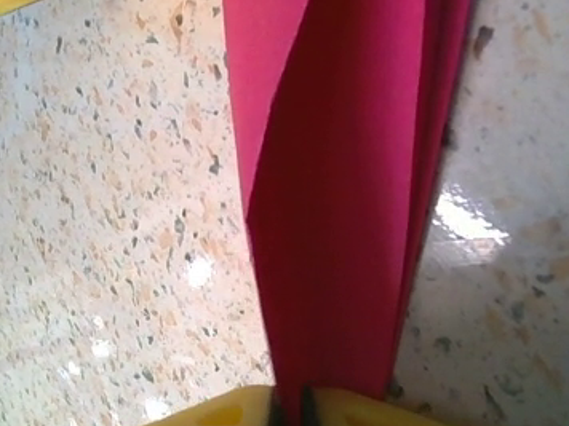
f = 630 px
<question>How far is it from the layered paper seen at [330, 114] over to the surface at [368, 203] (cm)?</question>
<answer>That's roughly 1.2 cm.</answer>
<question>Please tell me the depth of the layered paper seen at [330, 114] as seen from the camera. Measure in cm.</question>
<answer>Close to 8.0 cm.</answer>
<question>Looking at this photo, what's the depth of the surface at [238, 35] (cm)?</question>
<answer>It's roughly 8.9 cm from the lens.</answer>
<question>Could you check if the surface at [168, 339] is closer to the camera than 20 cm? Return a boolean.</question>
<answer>true</answer>
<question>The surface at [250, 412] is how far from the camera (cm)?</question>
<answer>Somewhere near 8.0 cm.</answer>
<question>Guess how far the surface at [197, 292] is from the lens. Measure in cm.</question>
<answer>Approximately 12.0 cm.</answer>
